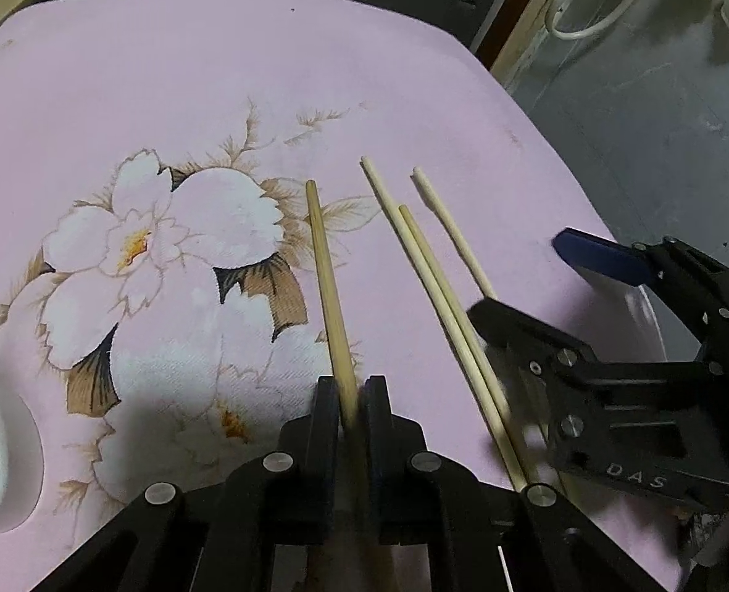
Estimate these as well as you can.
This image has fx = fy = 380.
**Camera-to-thick darker chopstick located at (x=328, y=283) range (inches)? Number only.**
5.6

**What's the camera depth reading for the surface at (x=44, y=411) (inches)? Number only.**
3.4

**How far into the scene is the pink flowered cloth located at (x=159, y=79), counting from the camera (inches)? Number only.**
6.4

